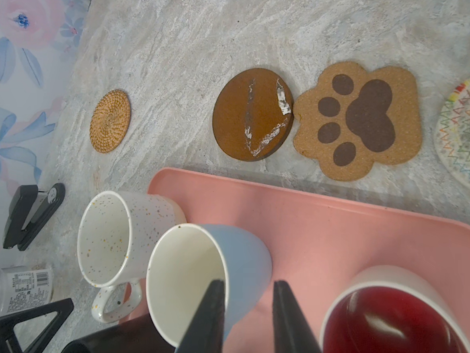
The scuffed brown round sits 10.0 inches from the gripper's fingertips.
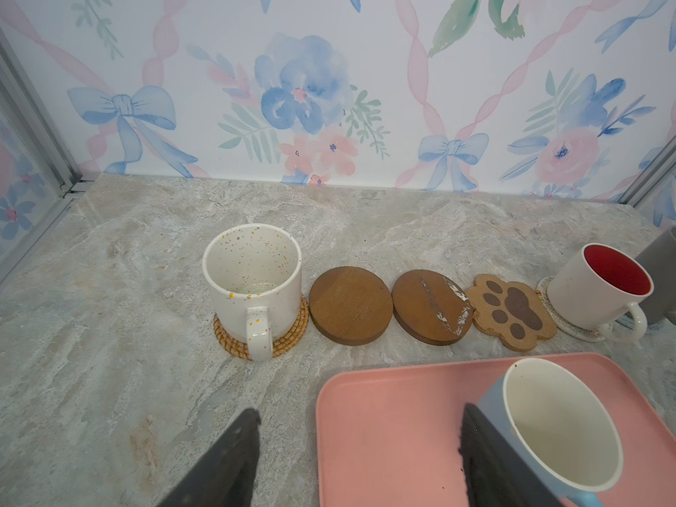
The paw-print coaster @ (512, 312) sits 14.7 inches from the gripper's fingertips.
